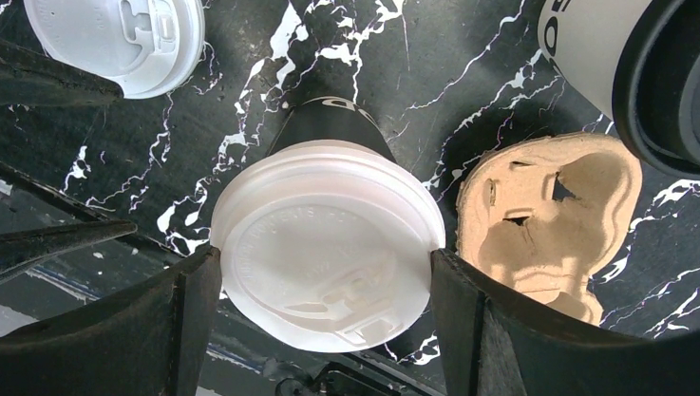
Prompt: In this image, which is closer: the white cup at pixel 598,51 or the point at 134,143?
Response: the white cup at pixel 598,51

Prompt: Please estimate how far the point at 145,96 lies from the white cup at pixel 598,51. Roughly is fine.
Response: 23 centimetres

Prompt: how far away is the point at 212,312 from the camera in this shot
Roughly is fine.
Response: 14 centimetres

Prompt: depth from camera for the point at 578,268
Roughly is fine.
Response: 27 centimetres

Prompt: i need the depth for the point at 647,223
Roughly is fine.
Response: 31 centimetres

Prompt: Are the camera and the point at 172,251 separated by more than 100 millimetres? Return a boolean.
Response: true

